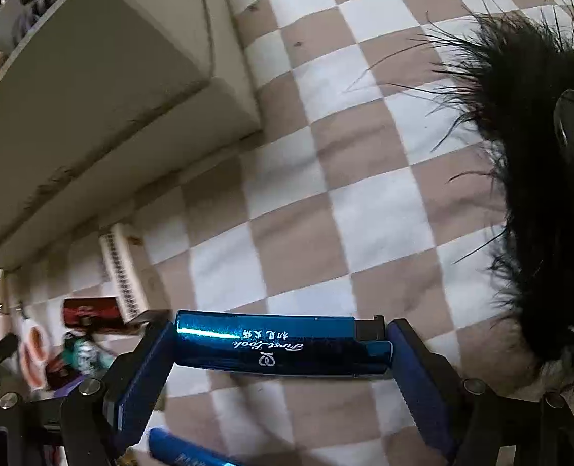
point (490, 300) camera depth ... 11.1 cm
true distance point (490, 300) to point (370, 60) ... 13.1 cm
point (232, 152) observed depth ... 16.1 cm
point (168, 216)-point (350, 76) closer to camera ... point (350, 76)
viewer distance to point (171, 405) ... 14.9 cm
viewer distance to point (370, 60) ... 14.4 cm
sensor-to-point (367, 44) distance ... 14.5 cm
